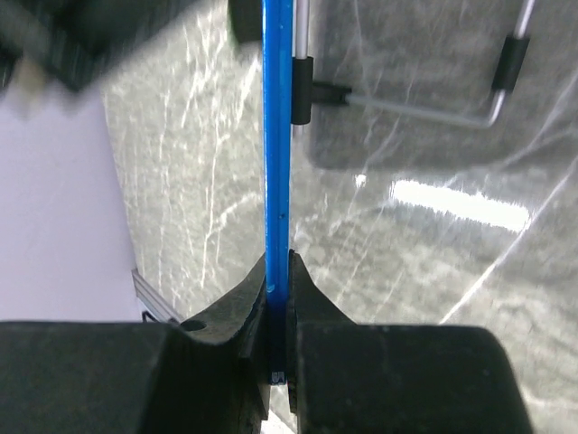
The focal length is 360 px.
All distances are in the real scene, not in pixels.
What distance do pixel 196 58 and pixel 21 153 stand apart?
447 mm

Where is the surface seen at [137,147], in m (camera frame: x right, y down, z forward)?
(-0.262, -0.112, 0.585)

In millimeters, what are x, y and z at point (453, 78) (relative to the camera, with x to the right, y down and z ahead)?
(90, -78, 199)

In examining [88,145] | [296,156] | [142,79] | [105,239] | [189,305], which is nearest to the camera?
[296,156]

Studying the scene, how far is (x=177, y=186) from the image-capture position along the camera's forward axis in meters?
0.52

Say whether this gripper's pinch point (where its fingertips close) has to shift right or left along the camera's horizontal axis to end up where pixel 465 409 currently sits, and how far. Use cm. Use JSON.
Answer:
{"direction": "right", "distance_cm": 1.9}

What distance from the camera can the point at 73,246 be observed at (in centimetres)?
72.3

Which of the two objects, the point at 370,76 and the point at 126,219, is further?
the point at 126,219

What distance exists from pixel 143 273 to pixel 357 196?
64.5cm

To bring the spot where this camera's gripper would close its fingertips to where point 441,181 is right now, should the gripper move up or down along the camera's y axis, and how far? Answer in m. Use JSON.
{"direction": "up", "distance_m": 0.040}

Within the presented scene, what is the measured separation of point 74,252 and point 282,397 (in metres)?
0.81

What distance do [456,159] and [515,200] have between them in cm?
3.9

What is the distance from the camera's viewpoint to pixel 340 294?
32.1 cm

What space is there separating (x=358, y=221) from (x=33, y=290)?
72.2 centimetres

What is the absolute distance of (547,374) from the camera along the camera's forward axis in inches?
8.17

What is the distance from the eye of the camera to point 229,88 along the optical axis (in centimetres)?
35.6

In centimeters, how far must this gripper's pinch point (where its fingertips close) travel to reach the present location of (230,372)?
10.0

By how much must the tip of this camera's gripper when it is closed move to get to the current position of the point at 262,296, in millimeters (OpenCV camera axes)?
(-4, 4, -51)

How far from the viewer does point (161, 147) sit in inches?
20.35

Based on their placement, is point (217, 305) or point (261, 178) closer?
point (217, 305)

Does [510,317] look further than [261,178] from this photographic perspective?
No

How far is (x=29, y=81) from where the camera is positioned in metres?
0.11

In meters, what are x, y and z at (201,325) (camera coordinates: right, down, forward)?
(-0.020, 0.023, 0.074)

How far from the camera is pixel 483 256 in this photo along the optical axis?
8.49 inches

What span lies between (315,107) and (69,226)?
64.4 cm

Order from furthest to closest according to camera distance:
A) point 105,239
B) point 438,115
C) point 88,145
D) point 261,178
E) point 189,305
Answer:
point 105,239 > point 88,145 > point 189,305 > point 261,178 > point 438,115

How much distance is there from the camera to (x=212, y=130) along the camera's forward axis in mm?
400
